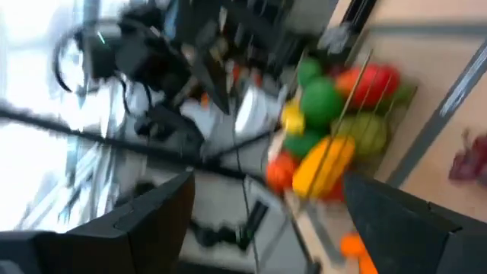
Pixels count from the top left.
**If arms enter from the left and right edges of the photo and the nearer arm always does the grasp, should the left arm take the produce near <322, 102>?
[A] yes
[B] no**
[B] no

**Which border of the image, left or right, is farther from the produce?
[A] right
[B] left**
[B] left

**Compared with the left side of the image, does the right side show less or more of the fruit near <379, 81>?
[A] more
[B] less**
[A] more

